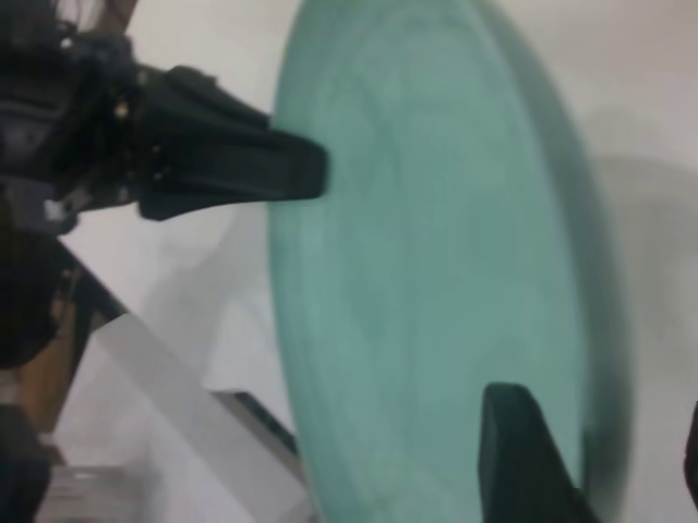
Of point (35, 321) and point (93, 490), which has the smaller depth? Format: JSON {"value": "point (93, 490)"}
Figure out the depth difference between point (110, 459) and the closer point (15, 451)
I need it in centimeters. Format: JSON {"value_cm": 98}
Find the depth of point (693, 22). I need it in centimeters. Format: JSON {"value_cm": 33}
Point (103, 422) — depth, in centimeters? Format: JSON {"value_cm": 145}
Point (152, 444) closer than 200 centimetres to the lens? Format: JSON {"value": true}
